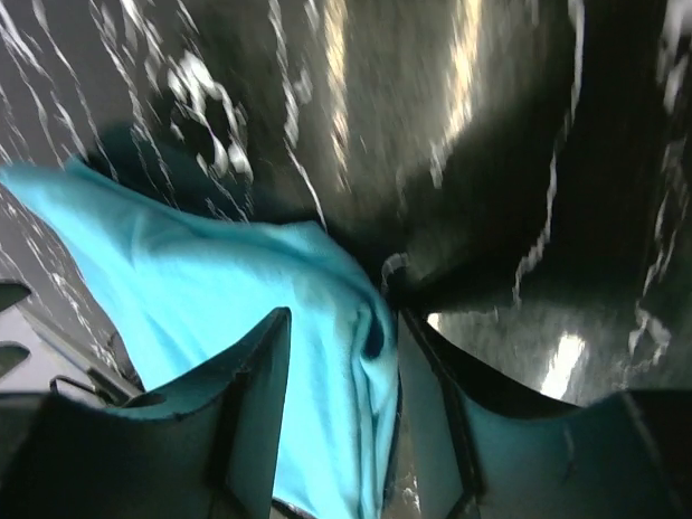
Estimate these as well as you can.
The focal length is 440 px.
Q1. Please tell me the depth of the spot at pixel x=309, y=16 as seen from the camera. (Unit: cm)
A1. 11.2 cm.

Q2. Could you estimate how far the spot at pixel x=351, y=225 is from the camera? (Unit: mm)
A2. 146 mm.

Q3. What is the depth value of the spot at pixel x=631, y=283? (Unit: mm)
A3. 102 mm.

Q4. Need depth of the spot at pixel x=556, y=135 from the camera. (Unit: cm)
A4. 9.4 cm.

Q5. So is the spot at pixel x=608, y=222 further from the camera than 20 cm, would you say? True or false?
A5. False.

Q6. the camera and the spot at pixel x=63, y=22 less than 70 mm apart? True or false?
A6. False.

